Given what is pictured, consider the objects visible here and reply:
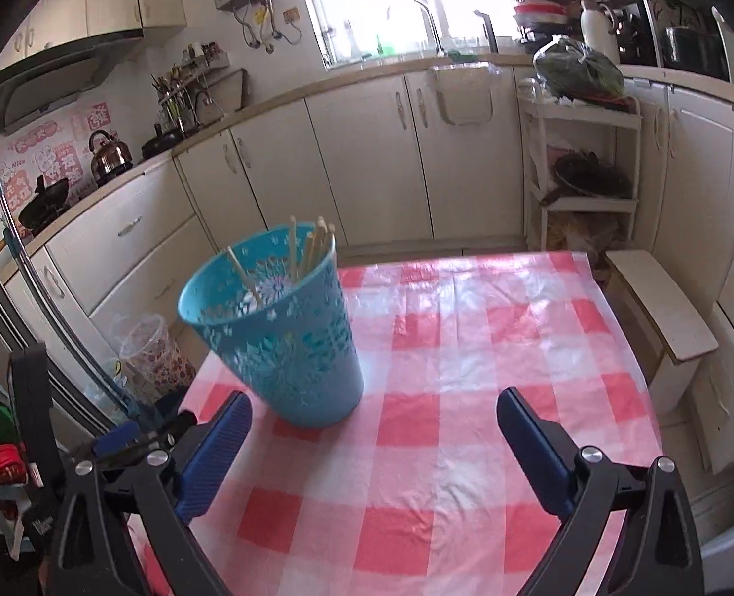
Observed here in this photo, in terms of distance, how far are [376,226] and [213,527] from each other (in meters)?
1.17

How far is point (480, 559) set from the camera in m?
0.14

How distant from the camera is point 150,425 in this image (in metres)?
0.62

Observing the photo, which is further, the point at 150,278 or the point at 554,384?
the point at 150,278

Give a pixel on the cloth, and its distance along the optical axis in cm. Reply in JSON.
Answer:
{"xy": [474, 354], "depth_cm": 29.8}

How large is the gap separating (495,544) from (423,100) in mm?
1106

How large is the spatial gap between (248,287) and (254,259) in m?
0.03

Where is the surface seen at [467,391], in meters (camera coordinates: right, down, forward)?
(0.095, 0.088, 0.266)

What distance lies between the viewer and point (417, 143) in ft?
3.17

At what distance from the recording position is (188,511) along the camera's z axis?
2.23 inches

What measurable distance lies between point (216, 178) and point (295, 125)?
1.574 ft

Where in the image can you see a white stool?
[661, 314]

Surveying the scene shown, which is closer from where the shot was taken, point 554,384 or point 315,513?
point 315,513

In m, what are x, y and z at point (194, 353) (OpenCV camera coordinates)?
(-0.737, 0.231, 1.130)

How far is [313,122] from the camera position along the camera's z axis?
0.99 m

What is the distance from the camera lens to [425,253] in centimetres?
124.8

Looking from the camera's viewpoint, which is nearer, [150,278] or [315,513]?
[315,513]

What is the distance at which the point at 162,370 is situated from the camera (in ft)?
2.80

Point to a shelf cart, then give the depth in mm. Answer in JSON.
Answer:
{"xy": [581, 165], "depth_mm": 758}

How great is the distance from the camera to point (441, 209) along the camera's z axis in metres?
1.11
